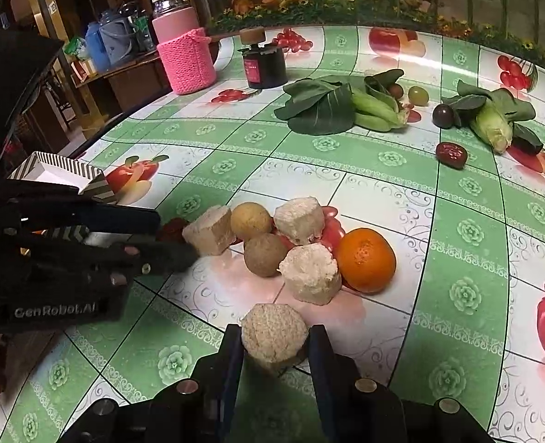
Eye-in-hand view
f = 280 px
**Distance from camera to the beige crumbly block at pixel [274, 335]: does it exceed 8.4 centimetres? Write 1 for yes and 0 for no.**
1

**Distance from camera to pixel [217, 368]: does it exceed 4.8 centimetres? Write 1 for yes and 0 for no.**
1

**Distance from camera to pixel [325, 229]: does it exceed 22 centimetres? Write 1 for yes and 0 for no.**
0

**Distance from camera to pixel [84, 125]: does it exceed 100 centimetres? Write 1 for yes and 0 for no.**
1

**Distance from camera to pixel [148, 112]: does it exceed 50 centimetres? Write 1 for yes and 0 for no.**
0

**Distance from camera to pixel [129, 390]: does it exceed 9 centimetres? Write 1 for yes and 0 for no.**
1

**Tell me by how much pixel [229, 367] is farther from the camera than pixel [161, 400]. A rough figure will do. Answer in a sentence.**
In this image, pixel [229, 367] is behind pixel [161, 400] by roughly 2 centimetres.

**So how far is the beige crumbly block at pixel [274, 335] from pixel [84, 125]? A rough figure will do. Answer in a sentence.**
Pixel [84, 125] lies at a distance from the beige crumbly block at pixel [274, 335] of about 256 centimetres.

